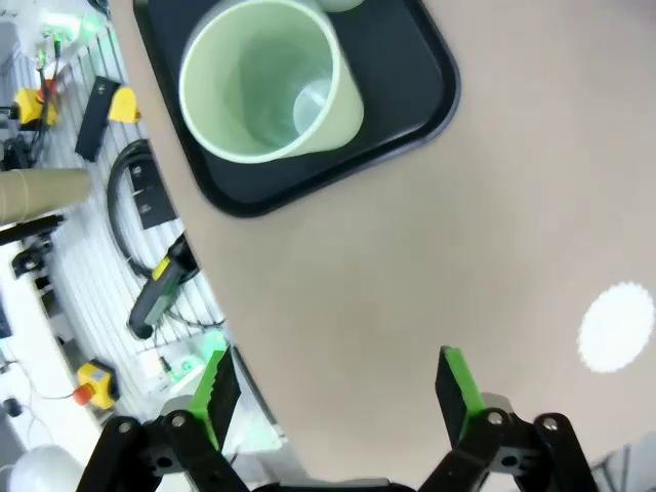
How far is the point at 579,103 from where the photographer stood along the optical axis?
0.845 ft

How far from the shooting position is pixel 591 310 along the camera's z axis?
0.983ft

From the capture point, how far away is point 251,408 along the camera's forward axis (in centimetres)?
58.4

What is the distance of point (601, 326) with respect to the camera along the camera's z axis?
300 millimetres

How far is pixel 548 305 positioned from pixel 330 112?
0.28m

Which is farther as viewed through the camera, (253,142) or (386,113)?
(386,113)

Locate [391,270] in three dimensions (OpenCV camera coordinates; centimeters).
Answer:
(5.5, 1.1, 33.8)

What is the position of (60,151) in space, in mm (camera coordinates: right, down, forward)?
(-530, -210, 574)

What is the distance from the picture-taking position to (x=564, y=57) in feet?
0.82

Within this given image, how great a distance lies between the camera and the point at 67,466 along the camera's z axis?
0.28 meters

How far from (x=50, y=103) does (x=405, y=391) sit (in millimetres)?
786

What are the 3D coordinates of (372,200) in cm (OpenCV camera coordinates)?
(3.7, -5.1, 32.6)

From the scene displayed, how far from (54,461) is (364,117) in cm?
47.3

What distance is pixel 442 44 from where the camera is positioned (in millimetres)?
262

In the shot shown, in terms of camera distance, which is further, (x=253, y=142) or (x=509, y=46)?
(x=509, y=46)

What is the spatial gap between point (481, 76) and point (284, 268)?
0.837ft

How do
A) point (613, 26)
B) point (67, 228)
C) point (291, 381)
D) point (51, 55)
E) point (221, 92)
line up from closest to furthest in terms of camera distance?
1. point (221, 92)
2. point (613, 26)
3. point (291, 381)
4. point (51, 55)
5. point (67, 228)

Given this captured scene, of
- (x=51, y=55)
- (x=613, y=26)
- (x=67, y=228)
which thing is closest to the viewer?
(x=613, y=26)

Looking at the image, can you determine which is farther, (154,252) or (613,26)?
(154,252)

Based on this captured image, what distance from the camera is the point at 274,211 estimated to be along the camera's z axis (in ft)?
1.15

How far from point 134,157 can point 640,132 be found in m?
0.66

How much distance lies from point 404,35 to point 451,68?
0.05m

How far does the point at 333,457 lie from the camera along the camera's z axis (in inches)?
16.01
